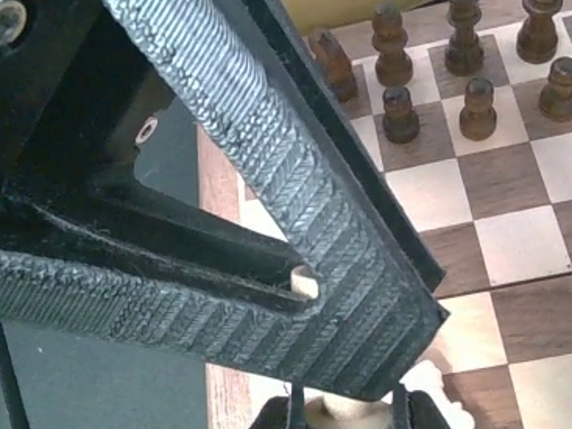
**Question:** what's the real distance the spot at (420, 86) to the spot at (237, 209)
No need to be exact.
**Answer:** 10 cm

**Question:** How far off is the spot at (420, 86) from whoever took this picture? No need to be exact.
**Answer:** 27 cm

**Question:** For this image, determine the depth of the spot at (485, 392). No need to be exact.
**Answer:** 21 cm

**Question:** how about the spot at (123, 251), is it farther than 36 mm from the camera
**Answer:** yep

